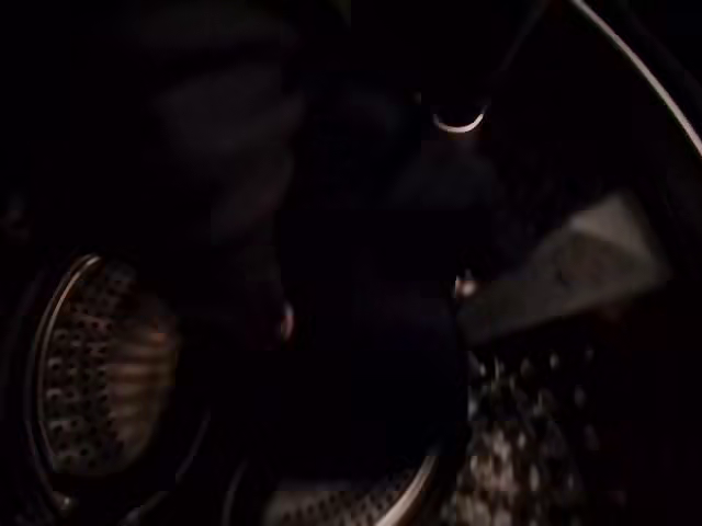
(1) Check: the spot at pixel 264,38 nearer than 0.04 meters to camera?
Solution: nope
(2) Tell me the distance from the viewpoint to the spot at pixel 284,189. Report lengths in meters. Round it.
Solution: 0.11 meters from the camera.
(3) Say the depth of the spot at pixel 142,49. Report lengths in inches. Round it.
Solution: Estimated at 3 inches.
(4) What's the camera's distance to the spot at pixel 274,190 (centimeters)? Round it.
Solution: 10 centimeters.
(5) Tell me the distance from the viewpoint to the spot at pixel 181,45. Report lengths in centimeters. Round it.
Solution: 7 centimeters from the camera.
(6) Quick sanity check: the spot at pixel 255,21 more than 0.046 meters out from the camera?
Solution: yep
